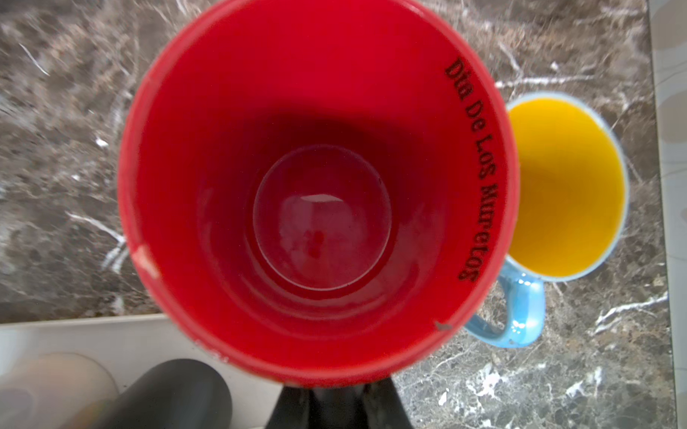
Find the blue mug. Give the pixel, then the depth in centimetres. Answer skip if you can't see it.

563,187, 15.1cm

